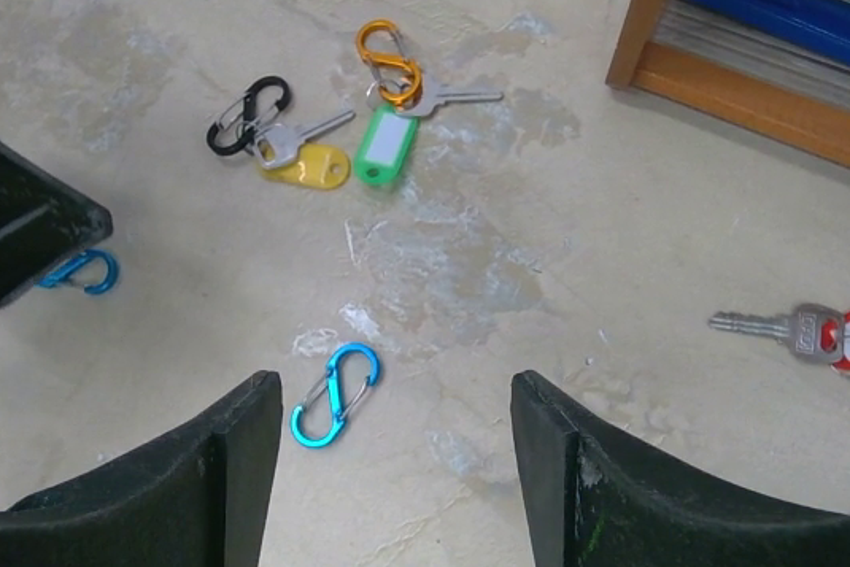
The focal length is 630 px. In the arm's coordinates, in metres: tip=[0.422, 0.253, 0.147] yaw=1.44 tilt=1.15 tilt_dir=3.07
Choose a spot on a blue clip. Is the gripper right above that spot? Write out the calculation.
Blue clip: pixel (331, 380)
Where the gripper would land: (439, 427)
Offset right in the picture ≈ -0.048 m
Offset up in the picture ≈ 0.021 m
Picture right, in the arm's axes = (cos(yaw), sin(yaw)) = (cos(1.44), sin(1.44)) = (0.130, 0.991)
Picture up, in the arm's axes = (-sin(yaw), cos(yaw)) = (-0.991, 0.130)
Move = offset right · picture right + offset up · picture up = -0.048 · (0.130, 0.991) + 0.021 · (-0.991, 0.130) = (-0.027, -0.045) m
Target = tip + move = (0.422, 0.253) + (-0.027, -0.045) = (0.395, 0.208) m
Distance to move = √((-0.027)² + (-0.045)²) = 0.052 m
Lined up (within 0.02 m)? 0.052 ≥ 0.02, so no
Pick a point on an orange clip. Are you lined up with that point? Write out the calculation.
Orange clip: pixel (377, 59)
Where the gripper would land: (439, 427)
Offset right in the picture ≈ -0.027 m
Offset up in the picture ≈ 0.180 m
Picture right, in the arm's axes = (cos(yaw), sin(yaw)) = (cos(1.44), sin(1.44)) = (0.130, 0.991)
Picture up, in the arm's axes = (-sin(yaw), cos(yaw)) = (-0.991, 0.130)
Move = offset right · picture right + offset up · picture up = -0.027 · (0.130, 0.991) + 0.180 · (-0.991, 0.130) = (-0.182, -0.003) m
Target = tip + move = (0.422, 0.253) + (-0.182, -0.003) = (0.240, 0.250) m
Distance to move = √((-0.182)² + (-0.003)²) = 0.182 m
Lined up (within 0.02 m)? 0.182 ≥ 0.02, so no
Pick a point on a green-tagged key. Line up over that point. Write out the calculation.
Green-tagged key: pixel (386, 142)
Where the gripper would land: (439, 427)
Offset right in the picture ≈ -0.022 m
Offset up in the picture ≈ 0.133 m
Picture right, in the arm's axes = (cos(yaw), sin(yaw)) = (cos(1.44), sin(1.44)) = (0.130, 0.991)
Picture up, in the arm's axes = (-sin(yaw), cos(yaw)) = (-0.991, 0.130)
Move = offset right · picture right + offset up · picture up = -0.022 · (0.130, 0.991) + 0.133 · (-0.991, 0.130) = (-0.135, -0.005) m
Target = tip + move = (0.422, 0.253) + (-0.135, -0.005) = (0.287, 0.248) m
Distance to move = √((-0.135)² + (-0.005)²) = 0.135 m
Lined up already (within 0.02 m)? 0.135 ≥ 0.02, so no
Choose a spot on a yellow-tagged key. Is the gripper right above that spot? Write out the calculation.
Yellow-tagged key: pixel (320, 167)
Where the gripper would land: (439, 427)
Offset right in the picture ≈ -0.056 m
Offset up in the picture ≈ 0.126 m
Picture right, in the arm's axes = (cos(yaw), sin(yaw)) = (cos(1.44), sin(1.44)) = (0.130, 0.991)
Picture up, in the arm's axes = (-sin(yaw), cos(yaw)) = (-0.991, 0.130)
Move = offset right · picture right + offset up · picture up = -0.056 · (0.130, 0.991) + 0.126 · (-0.991, 0.130) = (-0.132, -0.039) m
Target = tip + move = (0.422, 0.253) + (-0.132, -0.039) = (0.290, 0.214) m
Distance to move = √((-0.132)² + (-0.039)²) = 0.138 m
Lined up (within 0.02 m)? 0.138 ≥ 0.02, so no
